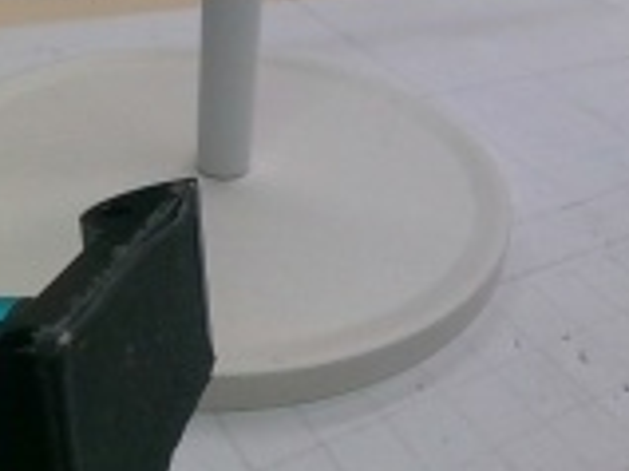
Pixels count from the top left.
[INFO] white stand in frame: true
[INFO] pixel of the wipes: not found
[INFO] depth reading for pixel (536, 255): 306 mm
